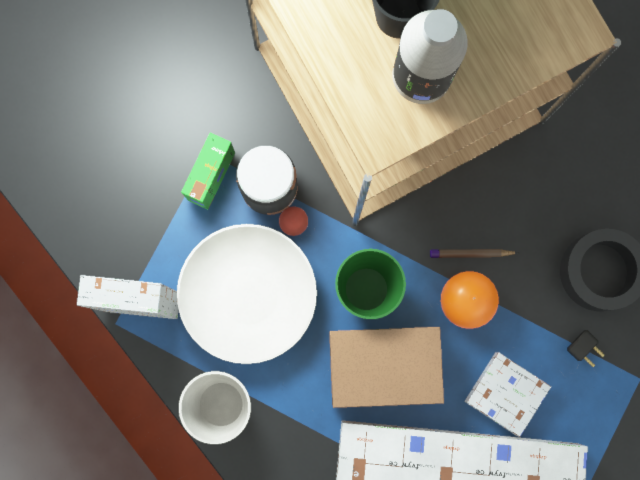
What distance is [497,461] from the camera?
1.38m

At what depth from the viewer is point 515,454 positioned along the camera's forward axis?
4.525 ft

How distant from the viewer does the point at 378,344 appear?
1368 millimetres

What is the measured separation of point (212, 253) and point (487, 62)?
1.646 ft

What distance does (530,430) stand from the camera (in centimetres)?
143.7

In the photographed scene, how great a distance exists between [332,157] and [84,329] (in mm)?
1108

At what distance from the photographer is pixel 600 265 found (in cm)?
146.3

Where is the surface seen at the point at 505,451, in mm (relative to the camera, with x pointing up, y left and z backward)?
(-274, -241, -1380)

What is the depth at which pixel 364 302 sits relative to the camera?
1452mm

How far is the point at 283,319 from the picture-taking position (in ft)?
4.73

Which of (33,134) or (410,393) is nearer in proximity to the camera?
(410,393)

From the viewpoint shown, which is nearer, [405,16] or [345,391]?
[405,16]

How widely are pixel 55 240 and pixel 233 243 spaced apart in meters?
0.25

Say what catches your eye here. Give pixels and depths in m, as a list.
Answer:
- jar (267, 180): 1.358 m

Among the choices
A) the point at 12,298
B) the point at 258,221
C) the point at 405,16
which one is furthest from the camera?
the point at 12,298

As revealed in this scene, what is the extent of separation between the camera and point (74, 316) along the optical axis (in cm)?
238.3

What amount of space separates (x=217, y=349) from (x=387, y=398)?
0.772ft

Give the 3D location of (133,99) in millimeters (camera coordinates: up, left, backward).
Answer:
(196, 261, -1486)
